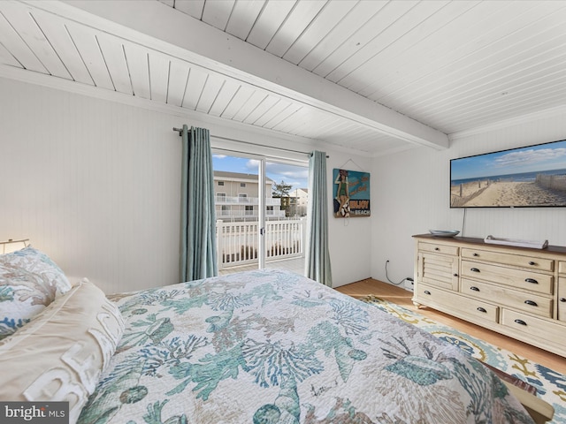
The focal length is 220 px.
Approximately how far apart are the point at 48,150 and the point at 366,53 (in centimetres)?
267

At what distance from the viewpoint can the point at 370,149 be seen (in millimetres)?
3920

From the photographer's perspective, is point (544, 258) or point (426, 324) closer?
point (544, 258)

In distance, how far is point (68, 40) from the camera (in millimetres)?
1400

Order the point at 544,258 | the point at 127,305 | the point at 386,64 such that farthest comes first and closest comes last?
1. the point at 544,258
2. the point at 386,64
3. the point at 127,305

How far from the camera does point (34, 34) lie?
1.35 metres

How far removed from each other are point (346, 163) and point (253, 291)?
2.99 meters

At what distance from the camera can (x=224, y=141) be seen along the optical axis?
2.68m

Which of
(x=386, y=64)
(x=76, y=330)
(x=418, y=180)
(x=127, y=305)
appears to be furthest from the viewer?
(x=418, y=180)

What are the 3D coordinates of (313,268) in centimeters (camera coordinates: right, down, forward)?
(47, 87, 335)

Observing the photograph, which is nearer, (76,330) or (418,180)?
(76,330)

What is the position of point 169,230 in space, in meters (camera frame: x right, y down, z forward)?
(-1.24, 0.21, 2.37)

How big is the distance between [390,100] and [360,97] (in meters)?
0.35

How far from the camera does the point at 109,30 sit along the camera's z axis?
1.13 m

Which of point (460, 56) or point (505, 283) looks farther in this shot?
point (505, 283)

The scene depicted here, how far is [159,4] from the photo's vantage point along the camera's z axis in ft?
3.82

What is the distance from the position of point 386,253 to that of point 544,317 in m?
2.04

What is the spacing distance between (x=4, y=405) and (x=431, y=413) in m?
1.14

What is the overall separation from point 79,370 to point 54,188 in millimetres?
1920

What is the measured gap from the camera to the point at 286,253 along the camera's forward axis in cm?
458

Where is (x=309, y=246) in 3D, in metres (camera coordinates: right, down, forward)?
(0.40, 0.54, 3.34)

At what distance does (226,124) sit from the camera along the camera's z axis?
2674mm

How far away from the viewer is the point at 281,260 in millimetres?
4473
